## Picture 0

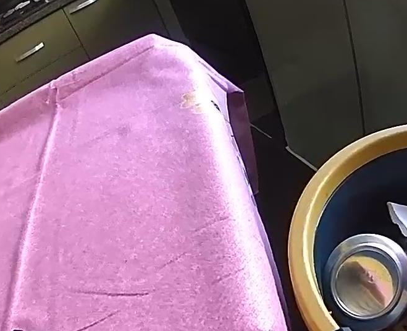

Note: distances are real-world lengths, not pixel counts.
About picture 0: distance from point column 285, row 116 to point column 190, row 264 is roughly 1034 millimeters
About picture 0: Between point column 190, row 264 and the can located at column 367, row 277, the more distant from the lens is the can located at column 367, row 277.
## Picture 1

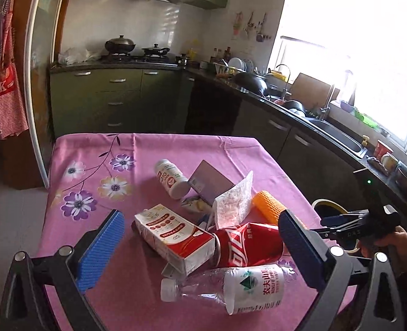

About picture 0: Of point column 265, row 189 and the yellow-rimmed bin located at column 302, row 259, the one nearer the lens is the yellow-rimmed bin located at column 302, row 259.
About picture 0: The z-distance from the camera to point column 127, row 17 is 1692 millimeters.
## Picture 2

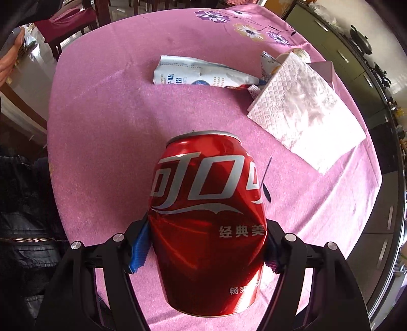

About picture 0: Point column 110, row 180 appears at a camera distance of 271 millimeters.
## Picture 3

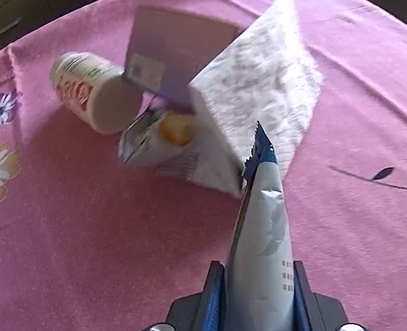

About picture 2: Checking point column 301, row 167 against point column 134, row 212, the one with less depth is point column 134, row 212.
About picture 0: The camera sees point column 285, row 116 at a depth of 1164 millimeters.
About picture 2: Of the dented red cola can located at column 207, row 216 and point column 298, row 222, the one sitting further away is point column 298, row 222.
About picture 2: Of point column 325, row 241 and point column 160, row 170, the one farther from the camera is point column 325, row 241.
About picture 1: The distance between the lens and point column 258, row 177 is 486 millimeters.
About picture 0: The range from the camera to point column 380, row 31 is 597 millimeters.
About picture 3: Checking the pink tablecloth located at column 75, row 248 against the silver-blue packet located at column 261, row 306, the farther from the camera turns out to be the pink tablecloth.
